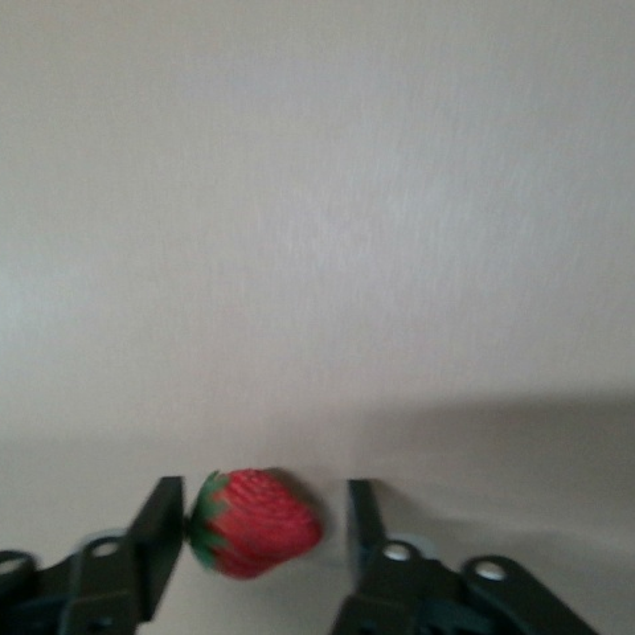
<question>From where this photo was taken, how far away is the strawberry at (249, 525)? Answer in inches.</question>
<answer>5.8</answer>
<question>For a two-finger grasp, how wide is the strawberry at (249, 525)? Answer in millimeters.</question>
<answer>33</answer>
